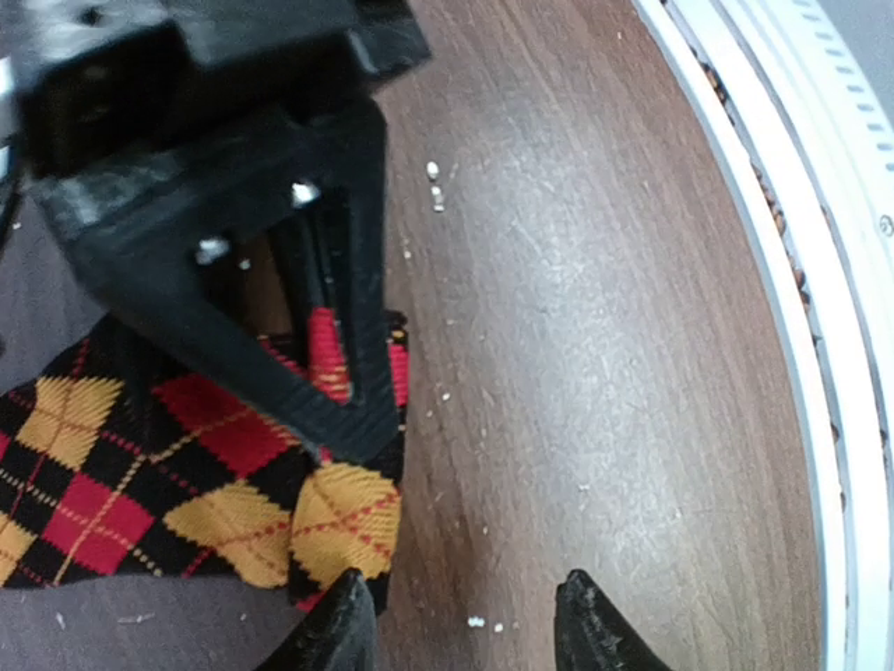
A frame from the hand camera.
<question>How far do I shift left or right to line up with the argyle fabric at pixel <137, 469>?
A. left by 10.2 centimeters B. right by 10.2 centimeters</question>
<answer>A</answer>
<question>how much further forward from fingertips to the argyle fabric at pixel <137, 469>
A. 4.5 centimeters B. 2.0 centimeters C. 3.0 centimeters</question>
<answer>C</answer>
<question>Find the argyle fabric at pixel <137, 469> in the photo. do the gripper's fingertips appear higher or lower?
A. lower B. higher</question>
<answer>A</answer>
